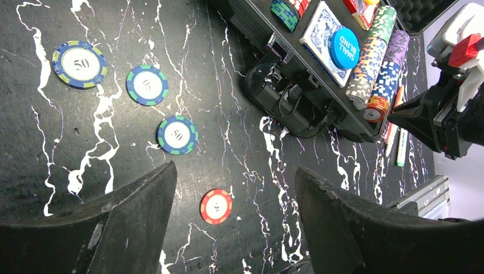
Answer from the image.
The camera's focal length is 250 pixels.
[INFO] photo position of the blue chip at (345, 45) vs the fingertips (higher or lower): Higher
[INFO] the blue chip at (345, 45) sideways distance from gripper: Right: 13.3cm
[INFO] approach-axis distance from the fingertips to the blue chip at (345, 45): 19.6cm
